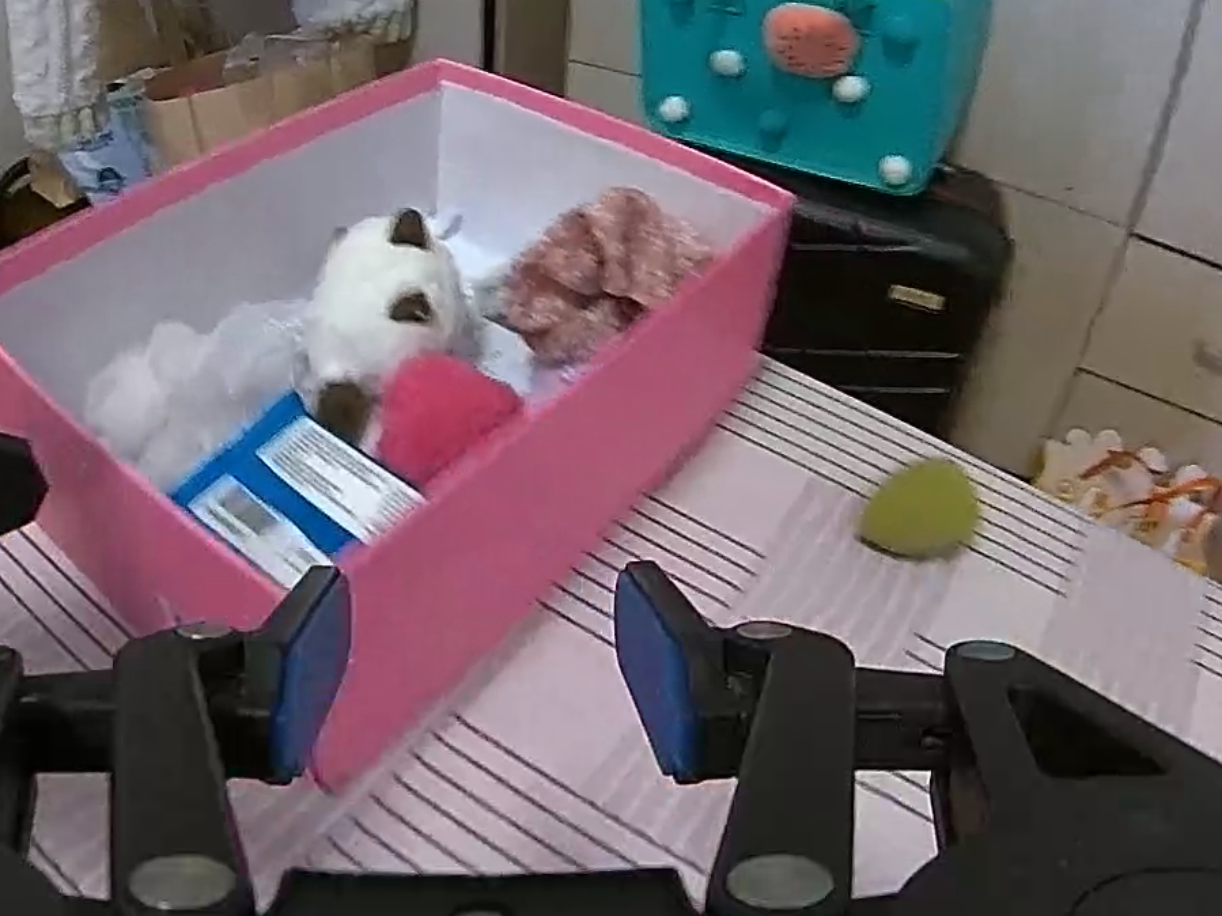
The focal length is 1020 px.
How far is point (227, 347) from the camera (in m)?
0.408
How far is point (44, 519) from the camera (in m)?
0.388
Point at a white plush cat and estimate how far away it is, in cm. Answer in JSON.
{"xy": [374, 291], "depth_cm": 43.8}
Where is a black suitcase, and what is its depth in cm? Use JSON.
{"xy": [897, 277], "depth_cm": 90.4}
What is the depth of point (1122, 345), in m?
1.019
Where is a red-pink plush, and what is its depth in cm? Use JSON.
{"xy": [442, 413], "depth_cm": 41.4}
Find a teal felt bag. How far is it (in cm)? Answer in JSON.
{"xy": [809, 60], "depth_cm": 84.5}
